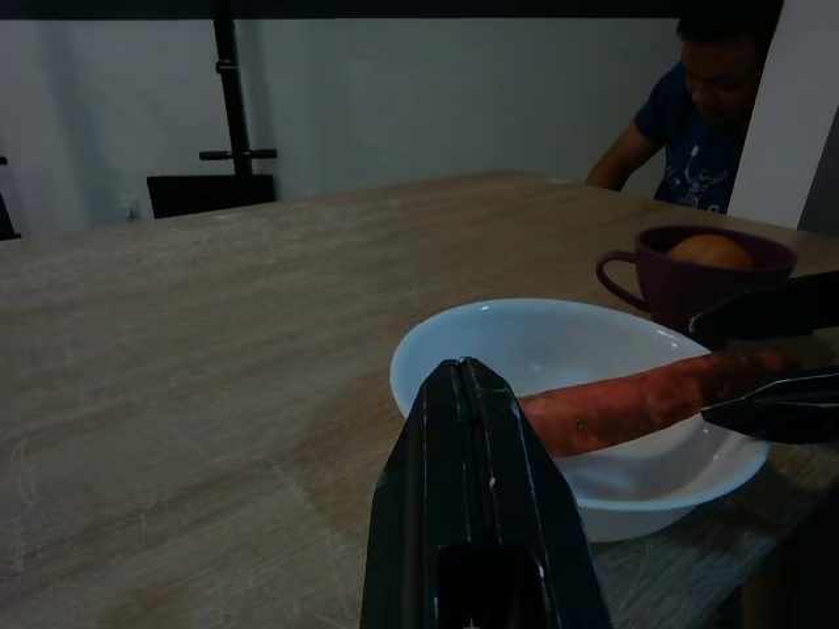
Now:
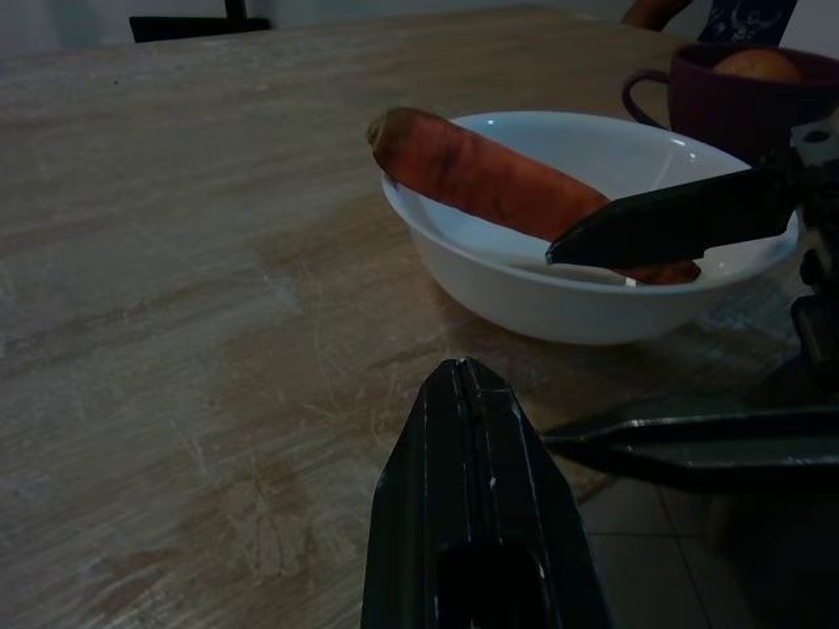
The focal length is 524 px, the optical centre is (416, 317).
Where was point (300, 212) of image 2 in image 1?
[309, 396]
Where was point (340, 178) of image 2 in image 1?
[344, 357]
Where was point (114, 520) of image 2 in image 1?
out of view
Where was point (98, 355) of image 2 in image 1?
[117, 565]
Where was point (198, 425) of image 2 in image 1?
out of view
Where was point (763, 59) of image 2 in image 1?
[714, 243]
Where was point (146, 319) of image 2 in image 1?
[163, 520]
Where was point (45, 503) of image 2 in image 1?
out of view
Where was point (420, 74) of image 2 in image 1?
[413, 243]
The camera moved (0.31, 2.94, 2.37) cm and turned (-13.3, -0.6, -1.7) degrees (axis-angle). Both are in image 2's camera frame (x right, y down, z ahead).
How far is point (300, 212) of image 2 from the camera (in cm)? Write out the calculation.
In image 1: (309, 396)
Lens distortion: small
Corrected for the turn = (309, 396) rotated by (13.3, 0.6, 1.7) degrees = (315, 271)
Disparity in y = 271 - 212 = 59 px
Pixels from centre = 271 - 317 = -46 px
Depth = (focal length * move down - pixels from centre * move ahead) / disparity = (524 * 2.94 - (-46) * 2.37) / 59 = (1540.56 - (-109.02)) / 59 = 1649.58 / 59 = 28.0 cm
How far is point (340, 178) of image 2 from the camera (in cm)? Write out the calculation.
In image 1: (344, 357)
Lens distortion: small
Corrected for the turn = (344, 357) rotated by (13.3, 0.6, 1.7) degrees = (350, 233)
Disparity in y = 233 - 178 = 55 px
Pixels from centre = 233 - 317 = -84 px
Depth = (focal length * move down - pixels from centre * move ahead) / disparity = (524 * 2.94 - (-84) * 2.37) / 55 = (1540.56 - (-199.08)) / 55 = 1739.64 / 55 = 31.6 cm
